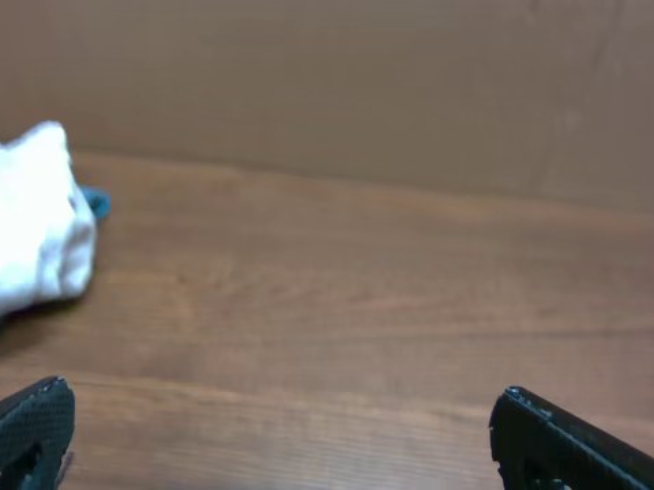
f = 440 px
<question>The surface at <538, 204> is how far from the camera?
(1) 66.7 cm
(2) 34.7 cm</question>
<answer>1</answer>
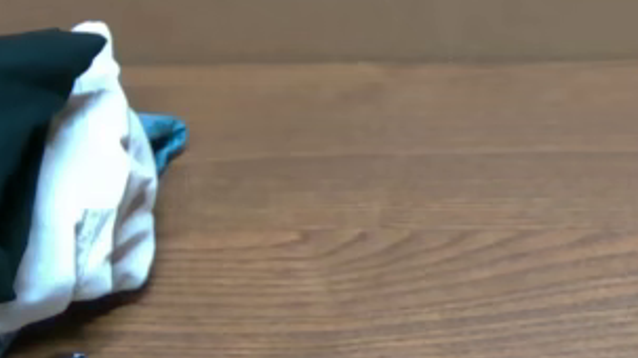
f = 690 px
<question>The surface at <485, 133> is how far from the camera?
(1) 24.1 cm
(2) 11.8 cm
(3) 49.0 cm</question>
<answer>3</answer>
